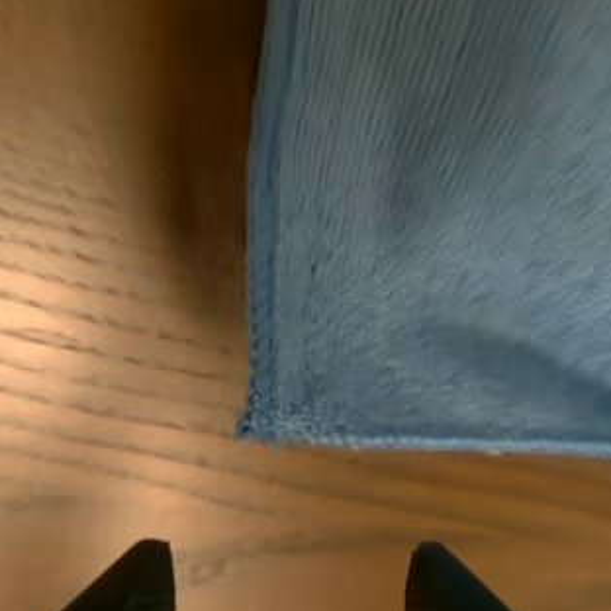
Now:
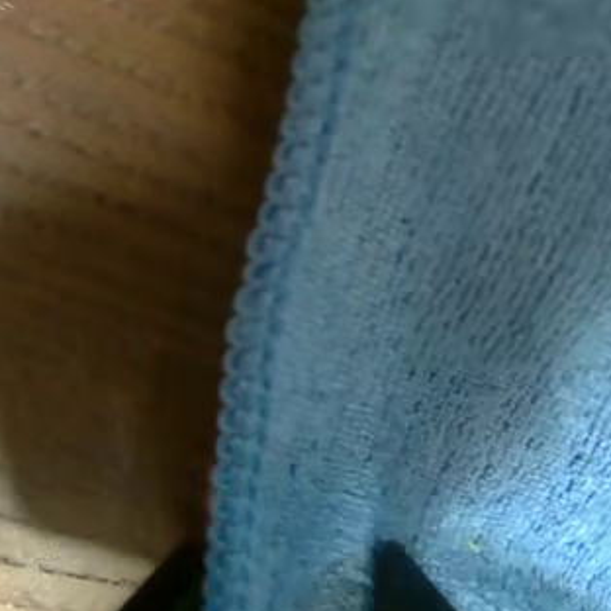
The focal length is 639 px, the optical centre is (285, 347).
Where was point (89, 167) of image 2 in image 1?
[156, 82]
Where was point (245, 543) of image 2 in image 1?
[285, 326]
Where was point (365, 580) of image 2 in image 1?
[380, 364]
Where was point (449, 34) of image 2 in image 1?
out of view
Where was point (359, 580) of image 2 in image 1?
[375, 364]
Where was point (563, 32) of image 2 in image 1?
out of view
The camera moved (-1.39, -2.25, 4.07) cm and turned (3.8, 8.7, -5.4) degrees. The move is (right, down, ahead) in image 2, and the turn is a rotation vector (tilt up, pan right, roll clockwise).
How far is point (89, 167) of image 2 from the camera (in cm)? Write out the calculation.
Same point in image 1: (156, 82)
Lens distortion: small
Corrected for the turn = (156, 82) rotated by (-3.8, -8.7, 5.4) degrees = (80, 105)
Disparity in y = 105 − 167 = -62 px
Pixels from centre = 105 − 347 = -242 px
Depth = (focal length × move down − pixels from centre × move ahead) / disparity = (639 × (-2.25) − (-242) × 4.07) / (-62) = (-1437.75 − (-984.94)) / (-62) = -452.81 / (-62) = 7.3 cm
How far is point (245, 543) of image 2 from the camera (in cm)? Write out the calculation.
Same point in image 1: (285, 326)
Lens distortion: small
Corrected for the turn = (285, 326) rotated by (-3.8, -8.7, 5.4) degrees = (187, 364)
Disparity in y = 364 − 543 = -179 px
Pixels from centre = 364 − 347 = 17 px
Depth = (focal length × move down − pixels from centre × move ahead) / disparity = (639 × (-2.25) − 17 × 4.07) / (-179) = (-1437.75 − 69.19) / (-179) = -1506.94 / (-179) = 8.4 cm
